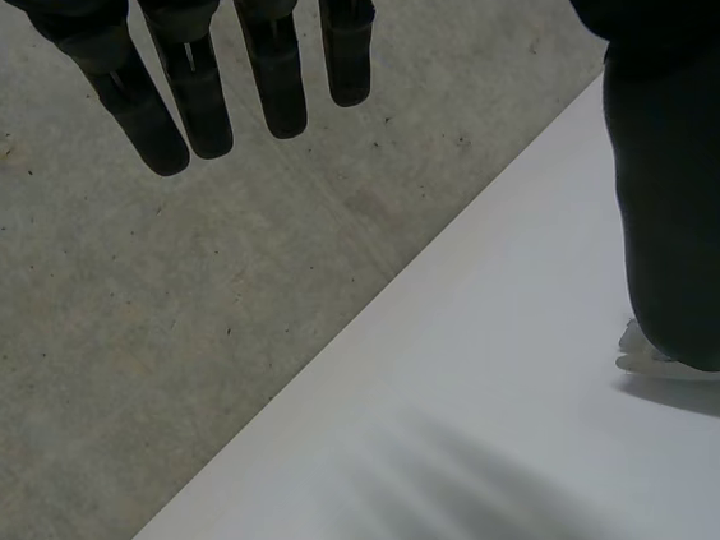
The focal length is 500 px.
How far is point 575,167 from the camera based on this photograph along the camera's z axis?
1.781 ft

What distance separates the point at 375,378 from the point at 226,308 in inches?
9.29

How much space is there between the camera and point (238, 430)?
613 millimetres

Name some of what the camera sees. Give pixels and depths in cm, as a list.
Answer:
- concrete wall (138, 324): 57.4 cm

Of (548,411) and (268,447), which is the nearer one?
(548,411)

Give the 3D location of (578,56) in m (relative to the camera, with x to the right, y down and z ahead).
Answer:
(0.354, -0.345, 0.811)

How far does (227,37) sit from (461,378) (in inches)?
19.61

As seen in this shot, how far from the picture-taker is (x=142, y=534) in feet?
1.84

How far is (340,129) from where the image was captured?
66.4 cm

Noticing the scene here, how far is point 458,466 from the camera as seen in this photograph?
0.29 metres

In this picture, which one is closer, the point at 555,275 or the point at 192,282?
the point at 555,275

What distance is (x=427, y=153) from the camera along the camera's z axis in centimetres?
71.0

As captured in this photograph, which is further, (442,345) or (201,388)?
(201,388)

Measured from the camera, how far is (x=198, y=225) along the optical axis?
598mm

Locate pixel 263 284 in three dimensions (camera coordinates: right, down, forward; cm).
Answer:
(-12.1, 1.8, 62.6)

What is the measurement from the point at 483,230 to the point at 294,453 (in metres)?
0.33

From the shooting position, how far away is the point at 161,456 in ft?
1.91

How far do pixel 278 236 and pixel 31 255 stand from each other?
27.3cm
